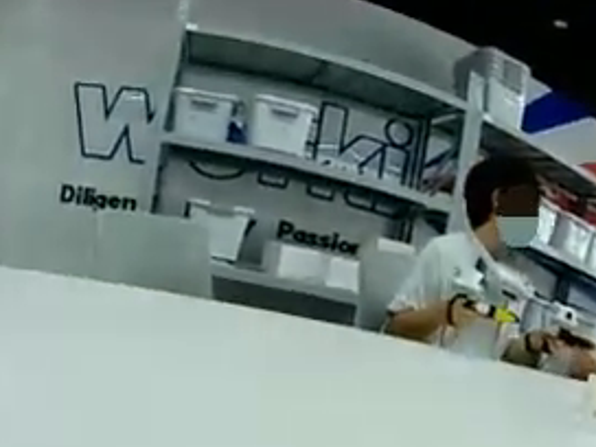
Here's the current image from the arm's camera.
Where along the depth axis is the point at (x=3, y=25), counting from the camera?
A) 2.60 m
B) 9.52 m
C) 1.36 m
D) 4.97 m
A)
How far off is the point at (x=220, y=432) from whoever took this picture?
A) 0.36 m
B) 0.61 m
A)
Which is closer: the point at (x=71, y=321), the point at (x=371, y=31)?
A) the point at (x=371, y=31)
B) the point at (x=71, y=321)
B)
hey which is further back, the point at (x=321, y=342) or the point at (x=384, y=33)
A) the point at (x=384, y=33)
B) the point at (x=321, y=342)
A)
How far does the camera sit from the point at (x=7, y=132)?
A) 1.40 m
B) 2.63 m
B)
